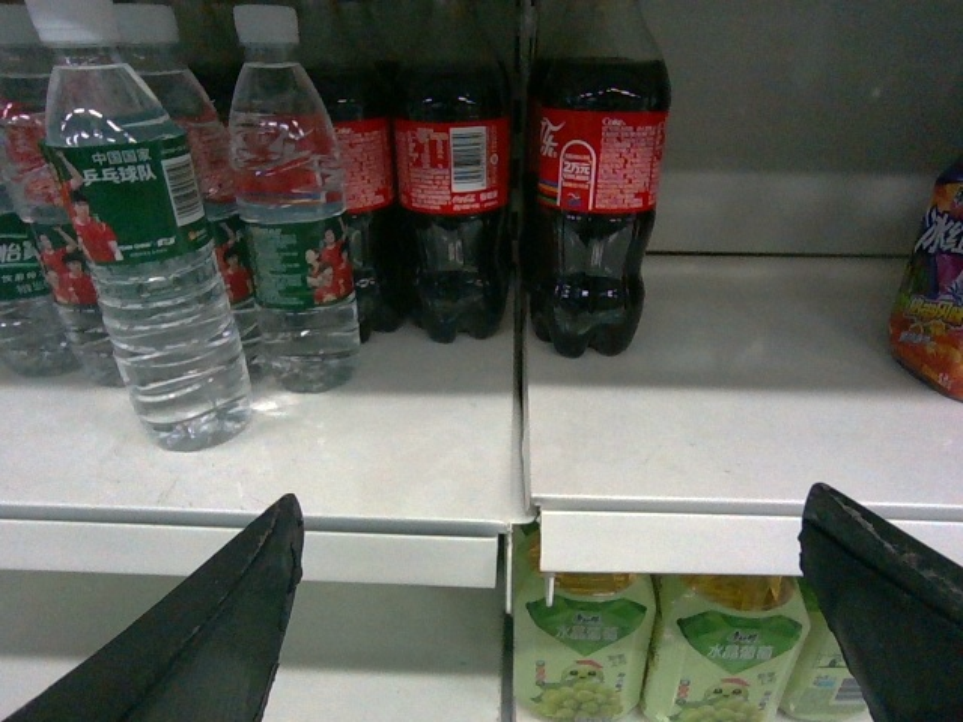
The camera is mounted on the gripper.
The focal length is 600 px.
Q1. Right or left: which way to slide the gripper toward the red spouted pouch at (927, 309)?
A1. Should be right.

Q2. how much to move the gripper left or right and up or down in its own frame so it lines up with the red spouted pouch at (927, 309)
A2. Move 26.6 centimetres right and 8.6 centimetres down.

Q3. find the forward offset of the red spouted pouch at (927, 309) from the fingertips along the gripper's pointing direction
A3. Approximately 27.9 centimetres.

